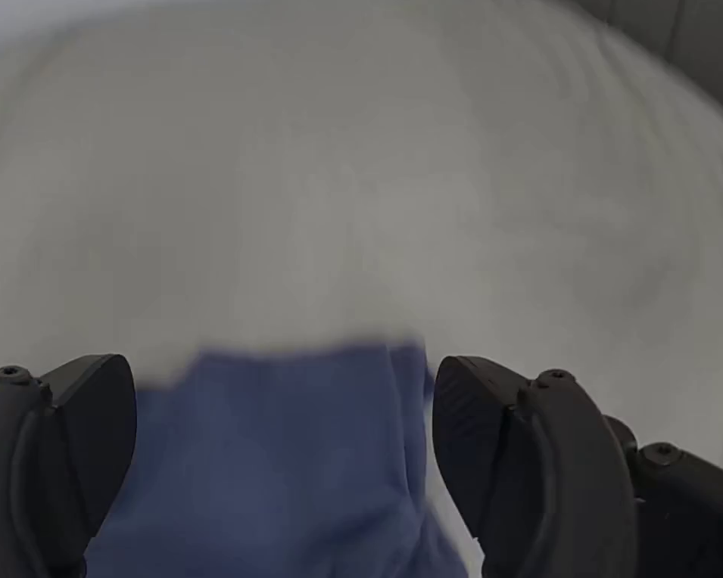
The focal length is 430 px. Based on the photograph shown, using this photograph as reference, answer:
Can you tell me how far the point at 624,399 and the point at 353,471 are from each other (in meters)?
0.20

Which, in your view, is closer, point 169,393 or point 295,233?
point 169,393

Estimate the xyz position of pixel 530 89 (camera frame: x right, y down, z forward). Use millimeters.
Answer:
(229, -241, 493)

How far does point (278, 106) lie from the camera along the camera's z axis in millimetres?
488

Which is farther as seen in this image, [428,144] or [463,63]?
[463,63]

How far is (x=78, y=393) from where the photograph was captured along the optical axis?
0.275 feet

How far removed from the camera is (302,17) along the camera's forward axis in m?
0.68

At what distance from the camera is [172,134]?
0.46 m

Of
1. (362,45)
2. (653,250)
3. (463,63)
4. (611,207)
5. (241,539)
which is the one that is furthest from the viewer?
(362,45)

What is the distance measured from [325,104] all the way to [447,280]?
11.11 inches

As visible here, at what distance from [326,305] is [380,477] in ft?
0.47

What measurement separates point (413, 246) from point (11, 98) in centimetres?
73.7

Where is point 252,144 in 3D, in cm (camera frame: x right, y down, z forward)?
(-12.0, -15.9, 44.6)

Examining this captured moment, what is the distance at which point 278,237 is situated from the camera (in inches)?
14.80

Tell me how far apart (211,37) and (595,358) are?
75.0cm

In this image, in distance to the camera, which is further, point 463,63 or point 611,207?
point 463,63

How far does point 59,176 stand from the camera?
414mm

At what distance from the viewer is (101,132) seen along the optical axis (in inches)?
18.20

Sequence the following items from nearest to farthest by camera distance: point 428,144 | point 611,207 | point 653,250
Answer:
point 653,250 → point 611,207 → point 428,144

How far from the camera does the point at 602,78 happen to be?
0.50m

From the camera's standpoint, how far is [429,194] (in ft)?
1.32

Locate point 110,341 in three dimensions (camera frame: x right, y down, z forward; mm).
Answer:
(-200, 53, 313)
